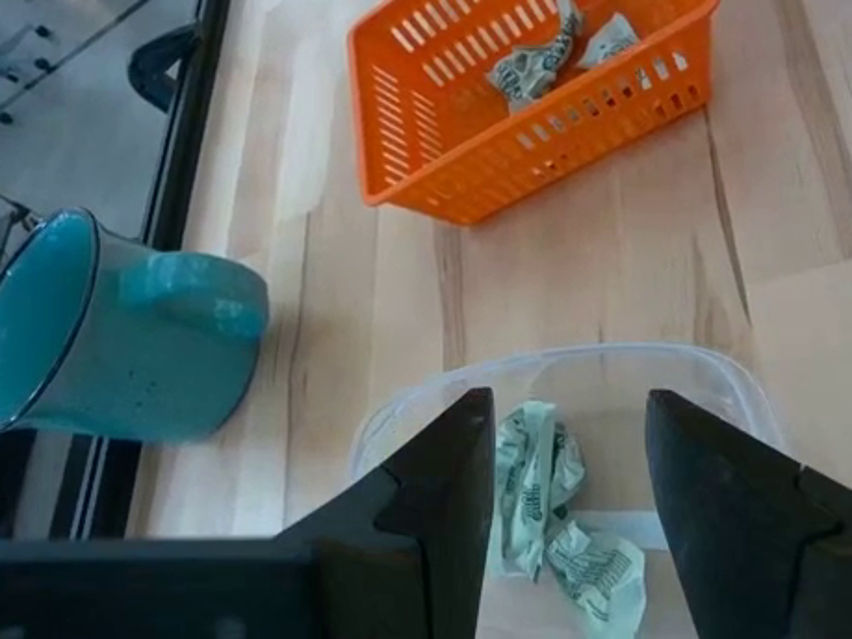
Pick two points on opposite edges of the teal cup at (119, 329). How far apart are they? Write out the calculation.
Real span ≈ 9.4 cm
Edge pixels: (85, 433), (147, 248)
Span in pixels = √((147 - 85)² + (433 - 248)²) = 195 px
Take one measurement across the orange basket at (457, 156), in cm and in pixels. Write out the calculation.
Real span ≈ 15.4 cm
Edge pixels: (353, 97), (708, 97)
Span in pixels = 708 - 353 = 355 px
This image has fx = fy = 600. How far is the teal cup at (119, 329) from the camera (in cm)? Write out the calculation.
Depth = focal length × real span / span in pixels = 600 × 9.4 / 195 = 28.9 cm
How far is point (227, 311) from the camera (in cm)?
29.3
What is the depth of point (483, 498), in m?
0.088
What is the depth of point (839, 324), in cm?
19.4
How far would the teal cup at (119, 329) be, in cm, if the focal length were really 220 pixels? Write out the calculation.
Depth = focal length × real span / span in pixels = 220 × 9.4 / 195 = 10.6 cm
